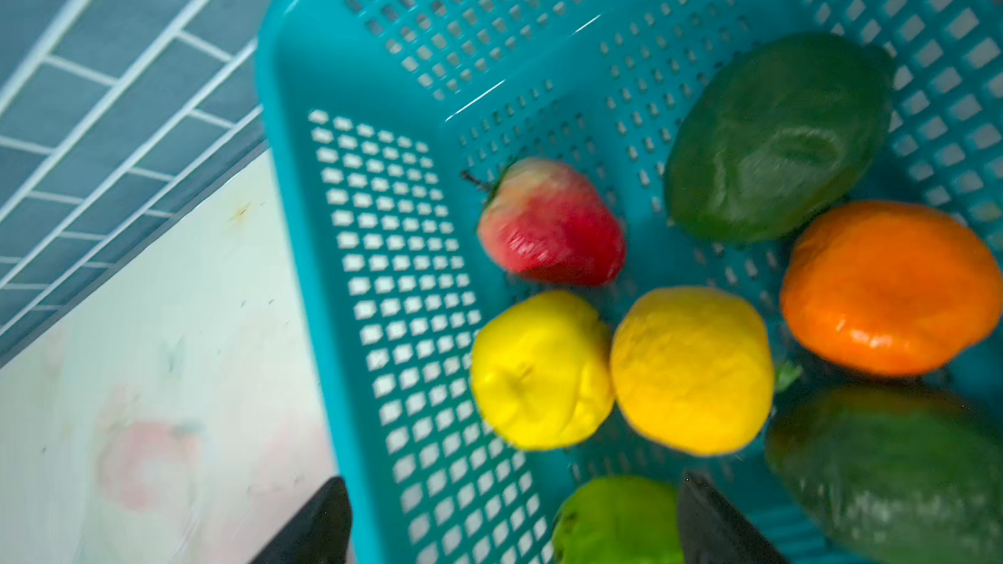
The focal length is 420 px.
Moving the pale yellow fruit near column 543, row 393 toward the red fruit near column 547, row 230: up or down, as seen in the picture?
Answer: up
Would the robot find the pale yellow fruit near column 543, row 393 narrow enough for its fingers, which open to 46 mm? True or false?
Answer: False
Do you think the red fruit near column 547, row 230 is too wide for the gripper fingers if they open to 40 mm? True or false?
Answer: True
